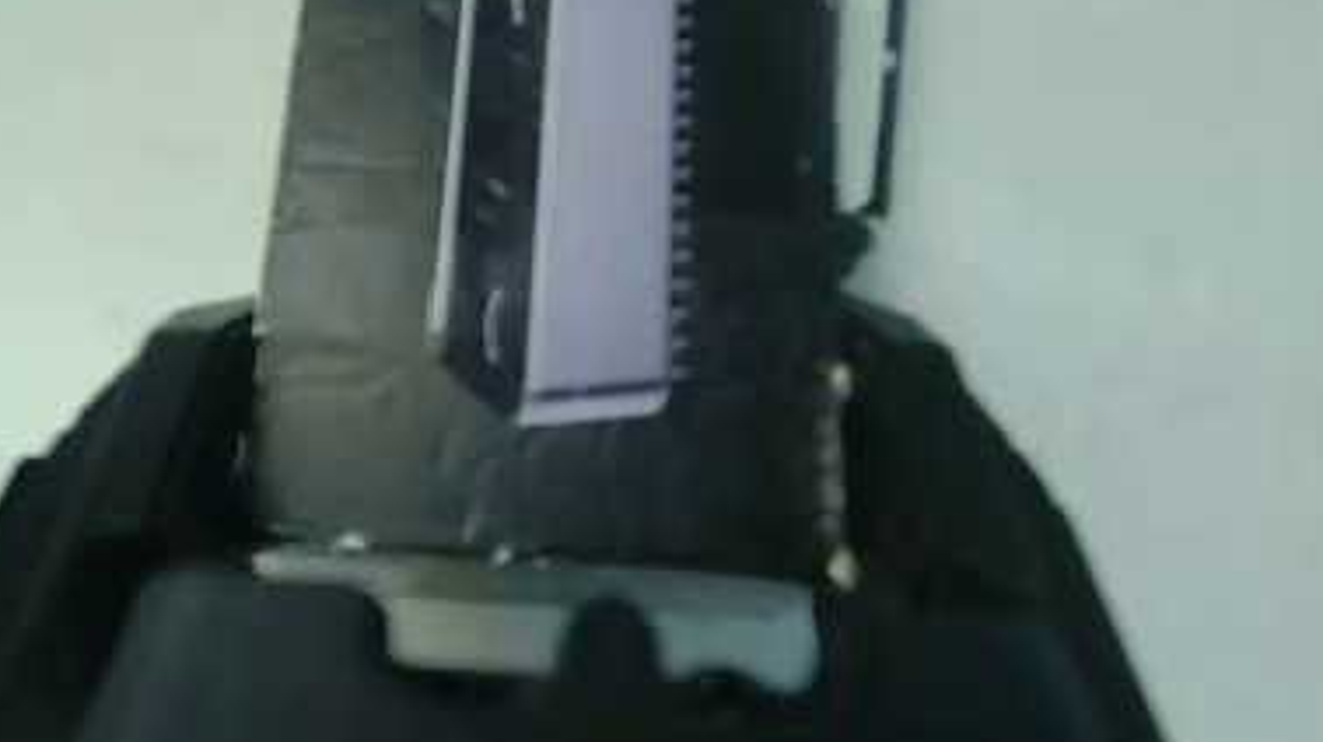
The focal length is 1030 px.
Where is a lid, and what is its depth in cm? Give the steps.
Position in the image: (554, 89)
Endpoints: (294, 68), (832, 108)
Size in pixels = sqrt((832 - 294)**2 + (108 - 68)**2) = 539 px
Real size ~ 5.5 cm
Distance from the camera = focal length * real size / size in pixels = 1030 * 5.5 / 539 = 10.5 cm
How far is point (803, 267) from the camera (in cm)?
9.9
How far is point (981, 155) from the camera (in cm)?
17.8
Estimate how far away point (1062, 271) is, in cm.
17.1
